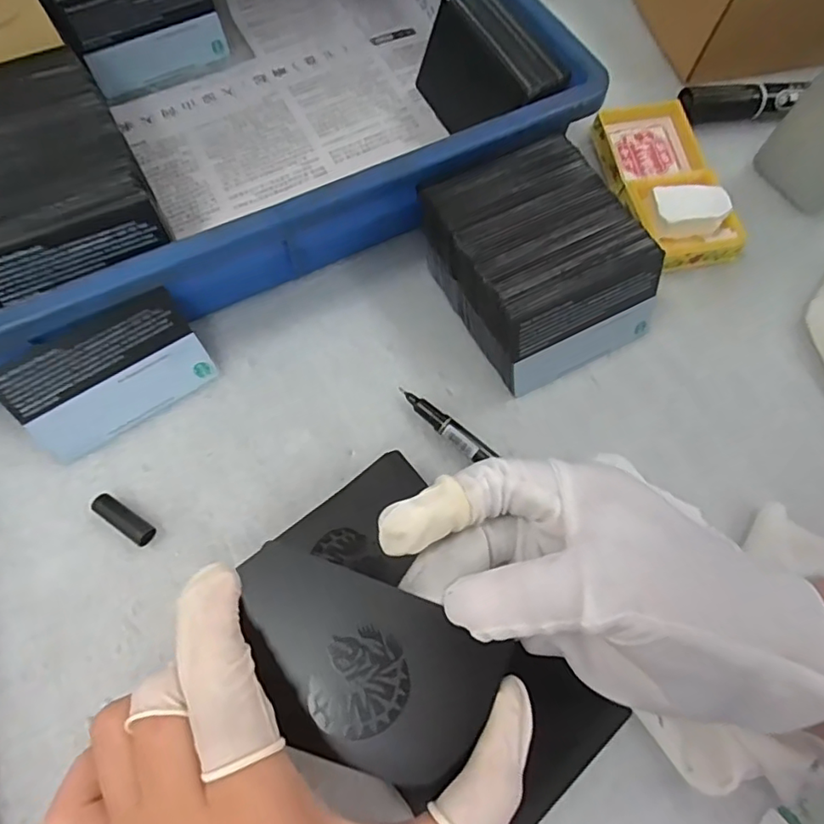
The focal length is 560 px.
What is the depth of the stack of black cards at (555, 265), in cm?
28.6
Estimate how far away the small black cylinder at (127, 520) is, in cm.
25.6
